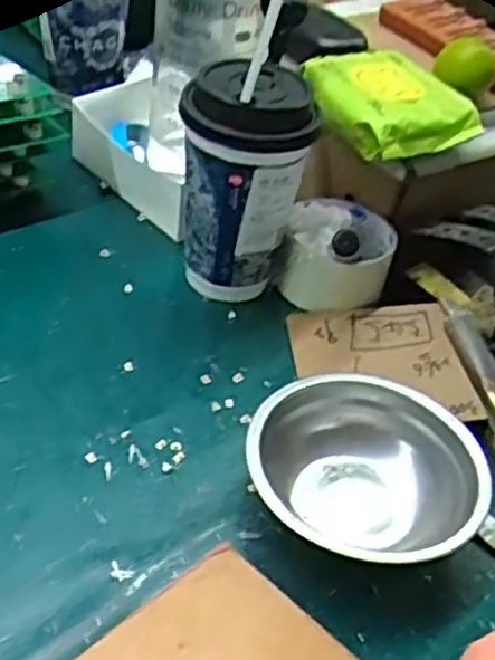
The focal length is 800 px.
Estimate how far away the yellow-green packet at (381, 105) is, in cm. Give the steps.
Opposite edges: (323, 123), (474, 105)
Physical span ≈ 11.1 cm
Span in pixels = √((474 − 323)² + (123 − 105)²) = 152 px
Distance = focal length × physical span ÷ span in pixels = 800 × 11.1 ÷ 152 = 58.4 cm
